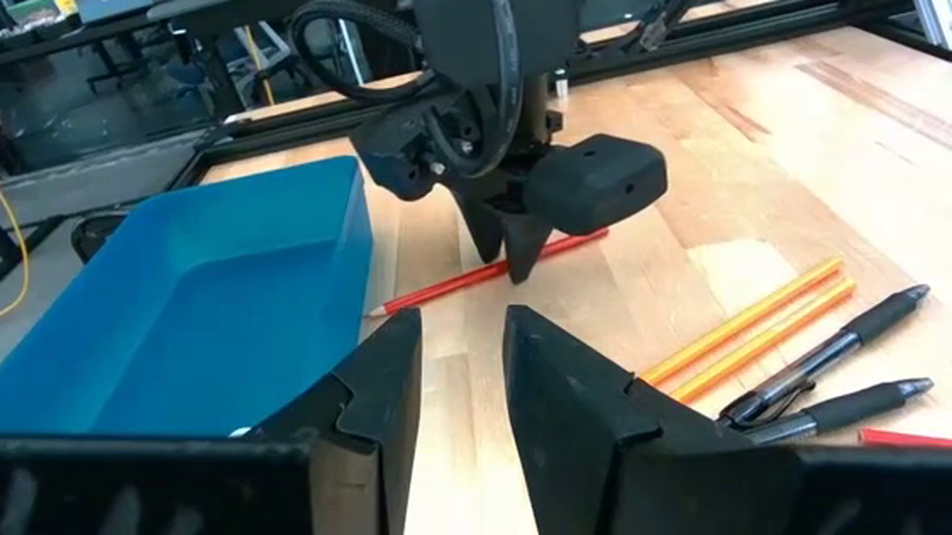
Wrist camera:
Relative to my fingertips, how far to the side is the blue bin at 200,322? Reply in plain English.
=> Maybe 166mm to the left.
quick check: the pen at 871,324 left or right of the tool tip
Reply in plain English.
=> The answer is right.
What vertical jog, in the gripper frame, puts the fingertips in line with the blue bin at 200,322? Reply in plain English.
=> The up/down move of the end effector in its own frame that lines it up with the blue bin at 200,322 is 138mm down.
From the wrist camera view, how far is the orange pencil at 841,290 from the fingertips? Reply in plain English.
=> 268mm in a straight line.
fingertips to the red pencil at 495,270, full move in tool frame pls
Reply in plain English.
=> Go 42mm to the right, 89mm down and 236mm forward.
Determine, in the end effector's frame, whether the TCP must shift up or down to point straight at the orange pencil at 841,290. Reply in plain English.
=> Move down.
